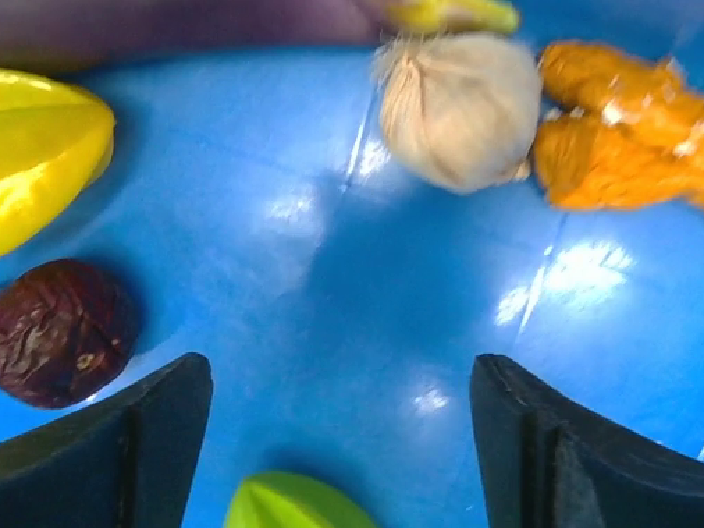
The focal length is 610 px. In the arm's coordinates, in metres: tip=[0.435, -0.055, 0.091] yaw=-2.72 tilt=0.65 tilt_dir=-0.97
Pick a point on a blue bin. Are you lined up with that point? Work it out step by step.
Blue bin: at (320, 272)
Where the gripper would land if lowered straight down: (371, 296)
Error right in the picture ≈ -0.018 m
Error up in the picture ≈ 0.009 m
Picture right, in the arm's axes = (cos(yaw), sin(yaw)) = (cos(-2.72), sin(-2.72)) = (-0.912, -0.409)
Picture up, in the arm's axes = (-sin(yaw), cos(yaw)) = (0.409, -0.912)
Move = error right × picture right + error up × picture up = -0.018 × (-0.912, -0.409) + 0.009 × (0.409, -0.912) = (0.020, -0.001) m
Target = tip + move = (0.435, -0.055) + (0.020, -0.001) = (0.455, -0.056) m
Length of the move = √(0.020² + (-0.001)²) = 0.02002 m
Lined up (within 0.02 m)? 0.02002 ≥ 0.02, so no
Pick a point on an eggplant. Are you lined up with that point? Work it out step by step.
Eggplant: at (41, 14)
Where the gripper would land if lowered straight down: (371, 296)
Error right in the picture ≈ -0.085 m
Error up in the picture ≈ 0.087 m
Picture right, in the arm's axes = (cos(yaw), sin(yaw)) = (cos(-2.72), sin(-2.72)) = (-0.912, -0.409)
Picture up, in the arm's axes = (-sin(yaw), cos(yaw)) = (0.409, -0.912)
Move = error right × picture right + error up × picture up = -0.085 × (-0.912, -0.409) + 0.087 × (0.409, -0.912) = (0.113, -0.045) m
Target = tip + move = (0.435, -0.055) + (0.113, -0.045) = (0.548, -0.100) m
Length of the move = √(0.113² + (-0.045)²) = 0.122 m
Lined up (within 0.02 m)? 0.122 ≥ 0.02, so no
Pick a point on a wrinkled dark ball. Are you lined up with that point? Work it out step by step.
Wrinkled dark ball: at (57, 323)
Where the gripper would land if lowered straight down: (371, 296)
Error right in the picture ≈ -0.093 m
Error up in the picture ≈ -0.001 m
Picture right, in the arm's axes = (cos(yaw), sin(yaw)) = (cos(-2.72), sin(-2.72)) = (-0.912, -0.409)
Picture up, in the arm's axes = (-sin(yaw), cos(yaw)) = (0.409, -0.912)
Move = error right × picture right + error up × picture up = -0.093 × (-0.912, -0.409) + (-0.001) × (0.409, -0.912) = (0.084, 0.039) m
Target = tip + move = (0.435, -0.055) + (0.084, 0.039) = (0.519, -0.016) m
Length of the move = √(0.084² + 0.039²) = 0.093 m
Lined up (within 0.02 m)? 0.093 ≥ 0.02, so no
